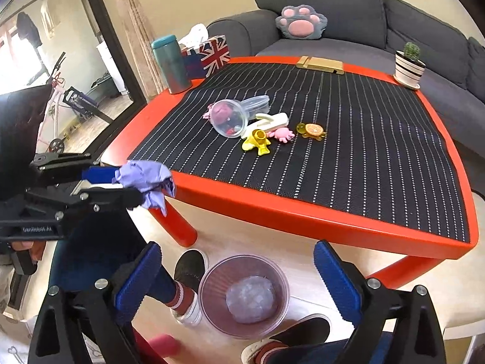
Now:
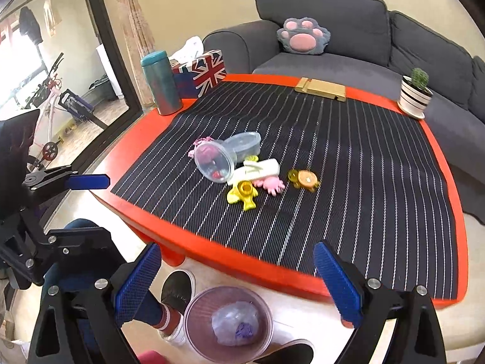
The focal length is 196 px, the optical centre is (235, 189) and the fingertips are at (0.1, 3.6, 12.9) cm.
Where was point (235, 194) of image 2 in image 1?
[250, 142]
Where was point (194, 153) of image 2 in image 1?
[209, 114]
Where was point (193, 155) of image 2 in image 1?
[208, 116]
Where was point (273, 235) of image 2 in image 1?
[288, 175]
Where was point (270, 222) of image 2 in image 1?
[284, 165]
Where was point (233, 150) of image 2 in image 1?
[245, 108]
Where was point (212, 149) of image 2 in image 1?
[226, 108]
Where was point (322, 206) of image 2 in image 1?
[330, 151]
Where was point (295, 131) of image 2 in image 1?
[299, 96]
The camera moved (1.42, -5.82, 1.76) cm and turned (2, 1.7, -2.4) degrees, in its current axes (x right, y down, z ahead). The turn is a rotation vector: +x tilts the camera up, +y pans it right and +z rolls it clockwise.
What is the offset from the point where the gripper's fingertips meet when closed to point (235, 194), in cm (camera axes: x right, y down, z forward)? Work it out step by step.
Same point in image 1: (250, 142)
Lens distortion: small
With the camera's turn undone = (250, 142) rotated by (-2, -1.7, 2.4) degrees = (246, 150)
Shift in y = 150 − 194 = -44 px
Pixels from centre = 150 − 189 = -39 px
Depth = (focal length × move down − pixels from centre × move ahead) ÷ shift = (196 × (-5.82) − (-39) × 1.76) ÷ (-44) = (-1140.72 − (-68.64)) ÷ (-44) = -1072.08 ÷ (-44) = 24.4 cm
Right of the camera = (x − centre x) × depth ÷ focal length = (235 − 235) × 24.4 ÷ 196 = 0.0 cm
Down from the camera = (y − centre y) × depth ÷ focal length = (194 − 189) × 24.4 ÷ 196 = 0.6 cm
Offset = (right, down, depth) − fingertips = (0.0, 0.6, 24.4) − (0.1, 3.6, 12.9) = (-0.1, -3.0, 11.5) cm
Between the fingers? no
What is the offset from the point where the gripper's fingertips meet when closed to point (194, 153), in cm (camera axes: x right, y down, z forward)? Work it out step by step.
Same point in image 1: (209, 114)
Lens distortion: too large to triangulate
Depth by eye ≈ 27.7 cm
Right of the camera ≈ -6.1 cm
Down from the camera ≈ -5.4 cm
Offset = (right, down, depth) − fingertips = (-6.1, -5.4, 27.7) − (0.1, 3.6, 12.9) = (-6.2, -9.0, 14.8) cm
Between the fingers? no
